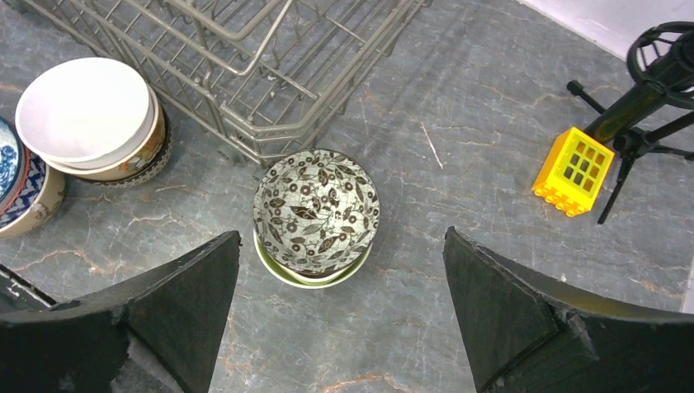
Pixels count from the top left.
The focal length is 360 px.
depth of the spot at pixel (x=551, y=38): 556 mm
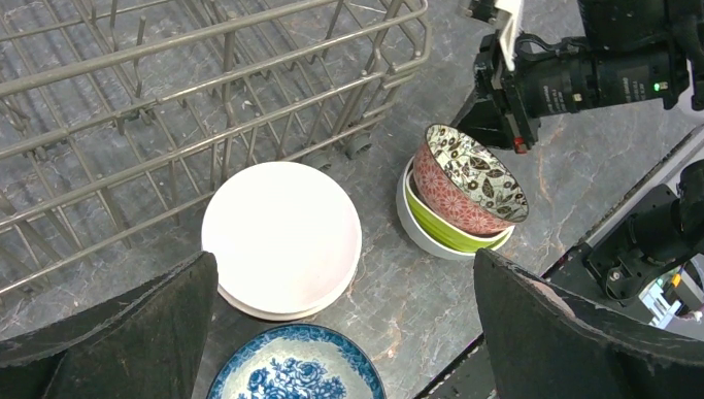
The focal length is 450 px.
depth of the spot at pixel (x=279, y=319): 306 mm
